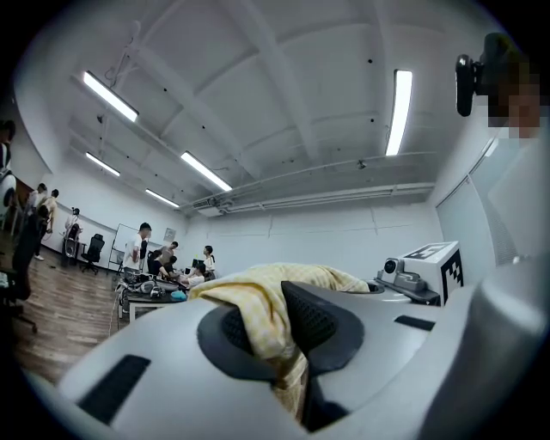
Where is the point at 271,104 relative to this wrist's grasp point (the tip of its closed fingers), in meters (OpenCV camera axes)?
(-0.046, -2.008, 1.666)

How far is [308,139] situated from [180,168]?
3.301 metres

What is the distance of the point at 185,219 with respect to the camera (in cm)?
498.9

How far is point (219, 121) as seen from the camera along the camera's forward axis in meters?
1.982

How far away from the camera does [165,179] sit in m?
3.289

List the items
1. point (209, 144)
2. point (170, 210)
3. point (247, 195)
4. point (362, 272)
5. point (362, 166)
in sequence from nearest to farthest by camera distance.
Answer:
1. point (362, 166)
2. point (362, 272)
3. point (209, 144)
4. point (247, 195)
5. point (170, 210)

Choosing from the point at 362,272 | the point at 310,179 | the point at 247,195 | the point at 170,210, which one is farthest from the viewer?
the point at 170,210

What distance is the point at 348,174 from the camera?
267.1 cm

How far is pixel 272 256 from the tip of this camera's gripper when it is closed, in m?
2.996

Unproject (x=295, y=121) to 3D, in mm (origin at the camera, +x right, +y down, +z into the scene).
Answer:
(370, -1728, 1958)

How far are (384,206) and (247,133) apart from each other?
324.0 cm

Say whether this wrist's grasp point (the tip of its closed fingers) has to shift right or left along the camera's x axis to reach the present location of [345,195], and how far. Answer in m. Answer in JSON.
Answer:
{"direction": "right", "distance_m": 1.371}

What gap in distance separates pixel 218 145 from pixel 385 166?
3.687 meters

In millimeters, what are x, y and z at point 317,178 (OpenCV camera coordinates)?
(1061, -1003, 3009)

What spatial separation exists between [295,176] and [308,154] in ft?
2.164

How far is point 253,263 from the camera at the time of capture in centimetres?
312.5

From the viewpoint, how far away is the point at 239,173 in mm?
3309

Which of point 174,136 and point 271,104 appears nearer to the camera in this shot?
point 271,104

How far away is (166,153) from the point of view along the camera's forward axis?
7.604ft

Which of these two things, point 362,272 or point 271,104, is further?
point 362,272

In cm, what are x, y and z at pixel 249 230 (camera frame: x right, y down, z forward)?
(-68.8, 32.6, 357.3)

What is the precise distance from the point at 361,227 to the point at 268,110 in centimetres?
286.0

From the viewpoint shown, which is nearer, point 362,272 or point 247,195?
point 362,272

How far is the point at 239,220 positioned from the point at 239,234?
0.456 meters

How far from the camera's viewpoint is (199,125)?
78.65 inches

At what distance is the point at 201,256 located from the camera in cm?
403.3

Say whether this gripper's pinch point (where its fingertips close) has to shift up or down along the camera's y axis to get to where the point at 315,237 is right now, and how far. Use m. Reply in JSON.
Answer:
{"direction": "down", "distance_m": 0.351}
